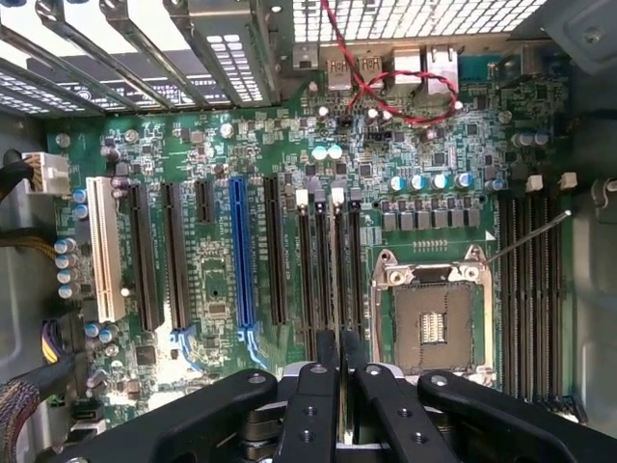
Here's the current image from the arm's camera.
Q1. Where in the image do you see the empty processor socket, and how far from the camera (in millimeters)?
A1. column 434, row 323, 241 millimetres

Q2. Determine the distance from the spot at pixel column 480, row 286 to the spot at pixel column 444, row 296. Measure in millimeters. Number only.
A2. 24

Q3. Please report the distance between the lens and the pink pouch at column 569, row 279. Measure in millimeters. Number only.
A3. No pink pouch visible.

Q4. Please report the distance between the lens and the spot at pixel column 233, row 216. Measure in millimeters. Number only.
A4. 230

